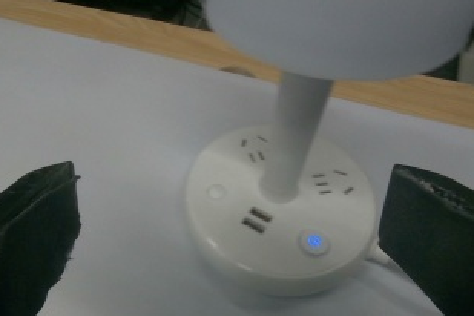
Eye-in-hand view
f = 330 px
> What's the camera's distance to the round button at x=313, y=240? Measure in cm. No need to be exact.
19
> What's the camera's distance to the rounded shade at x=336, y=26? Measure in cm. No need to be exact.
9
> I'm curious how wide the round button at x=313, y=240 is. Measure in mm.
16
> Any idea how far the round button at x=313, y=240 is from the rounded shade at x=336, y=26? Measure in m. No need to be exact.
0.13
